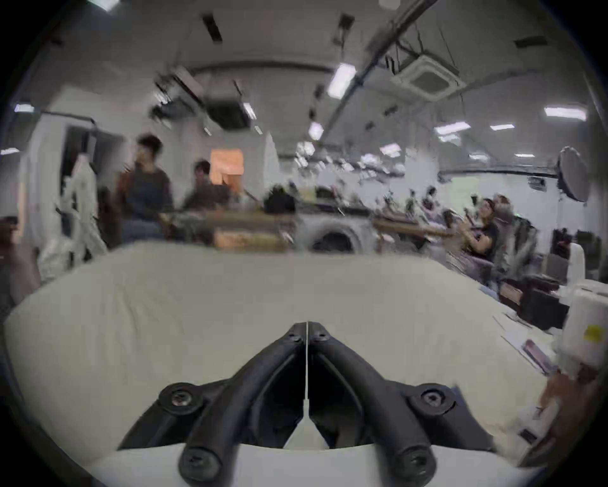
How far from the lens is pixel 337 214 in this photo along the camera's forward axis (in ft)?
4.22

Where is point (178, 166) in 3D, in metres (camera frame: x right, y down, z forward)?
(-3.984, -2.440, 4.461)

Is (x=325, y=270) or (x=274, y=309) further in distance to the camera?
(x=325, y=270)

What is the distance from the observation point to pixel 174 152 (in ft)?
14.03

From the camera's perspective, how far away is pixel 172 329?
296 mm

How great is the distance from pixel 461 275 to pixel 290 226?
3.863 ft

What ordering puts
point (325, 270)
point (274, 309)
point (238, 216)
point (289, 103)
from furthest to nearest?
point (289, 103)
point (238, 216)
point (325, 270)
point (274, 309)

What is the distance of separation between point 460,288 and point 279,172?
8.03m

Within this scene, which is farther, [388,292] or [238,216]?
[238,216]

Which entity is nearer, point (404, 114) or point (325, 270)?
point (325, 270)

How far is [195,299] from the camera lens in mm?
428

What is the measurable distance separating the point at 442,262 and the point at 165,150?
6701 millimetres

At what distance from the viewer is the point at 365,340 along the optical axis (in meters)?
0.35

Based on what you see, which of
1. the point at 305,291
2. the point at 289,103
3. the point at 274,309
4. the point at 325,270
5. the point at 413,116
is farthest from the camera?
the point at 289,103

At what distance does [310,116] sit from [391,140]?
151.62 inches

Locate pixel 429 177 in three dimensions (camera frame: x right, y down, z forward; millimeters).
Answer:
(4489, -2387, 5196)

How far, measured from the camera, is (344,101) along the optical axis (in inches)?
148.53

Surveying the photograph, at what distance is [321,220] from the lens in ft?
4.21

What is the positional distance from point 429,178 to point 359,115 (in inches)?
167.65

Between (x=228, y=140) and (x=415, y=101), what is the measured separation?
6.98 metres

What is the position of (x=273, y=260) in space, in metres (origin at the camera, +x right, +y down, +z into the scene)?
(-0.146, 0.079, 0.845)

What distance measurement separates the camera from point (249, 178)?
18.342ft

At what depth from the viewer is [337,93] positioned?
314.8 centimetres
